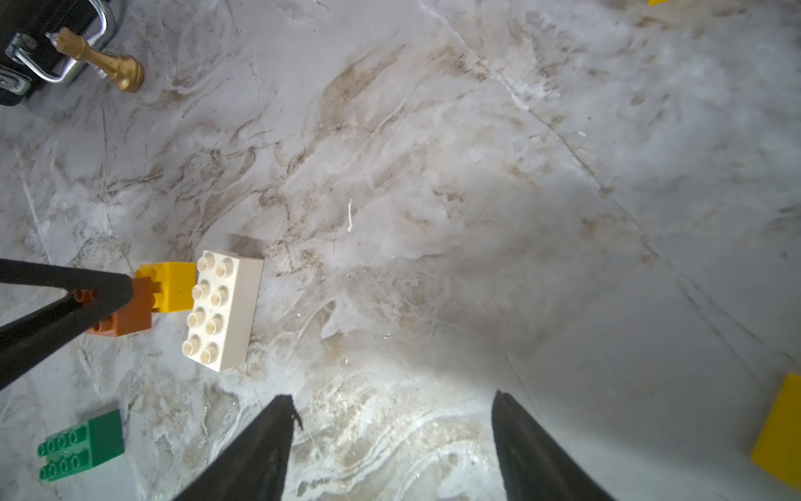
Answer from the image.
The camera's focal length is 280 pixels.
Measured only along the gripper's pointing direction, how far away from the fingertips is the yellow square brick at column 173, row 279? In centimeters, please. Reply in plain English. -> The yellow square brick at column 173, row 279: 9.6 cm.
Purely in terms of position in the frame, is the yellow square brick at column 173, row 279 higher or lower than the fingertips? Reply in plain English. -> The yellow square brick at column 173, row 279 is higher in the frame.
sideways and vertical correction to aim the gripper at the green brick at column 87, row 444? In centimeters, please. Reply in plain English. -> Roughly 22.6 cm left and 12.3 cm down.
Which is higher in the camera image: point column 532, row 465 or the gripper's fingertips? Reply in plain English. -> The gripper's fingertips are higher in the camera image.
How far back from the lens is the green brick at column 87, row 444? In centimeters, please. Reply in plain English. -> The camera is 20.5 cm from the green brick at column 87, row 444.
